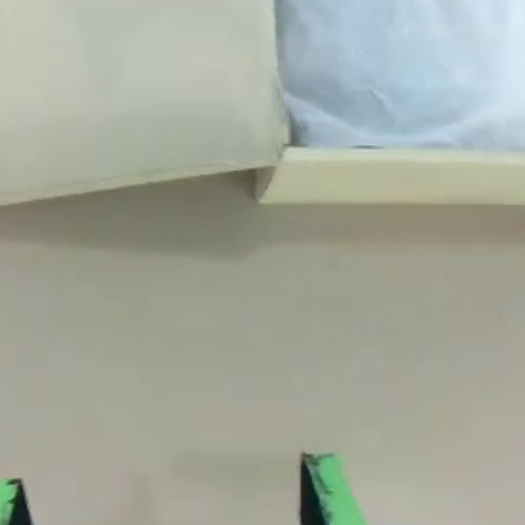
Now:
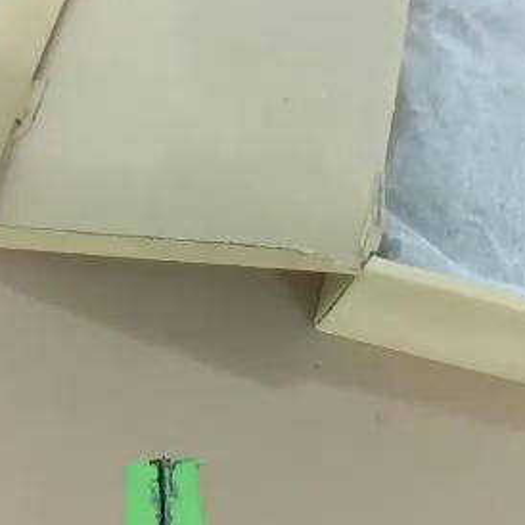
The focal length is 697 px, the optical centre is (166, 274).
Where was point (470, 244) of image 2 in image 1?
[366, 109]
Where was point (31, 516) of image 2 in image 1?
[70, 423]
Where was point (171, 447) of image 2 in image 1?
[166, 332]
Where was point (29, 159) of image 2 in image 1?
out of view
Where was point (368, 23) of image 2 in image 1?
out of view
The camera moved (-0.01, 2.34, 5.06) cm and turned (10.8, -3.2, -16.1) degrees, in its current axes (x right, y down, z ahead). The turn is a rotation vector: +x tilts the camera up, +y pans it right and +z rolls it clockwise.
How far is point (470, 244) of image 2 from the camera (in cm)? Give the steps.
Same point in image 1: (366, 109)
Lens distortion: too large to triangulate
Depth by eye ≈ 24.9 cm
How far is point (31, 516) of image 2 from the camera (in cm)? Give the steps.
Same point in image 1: (70, 423)
Lens distortion: too large to triangulate
Depth by eye ≈ 31.6 cm
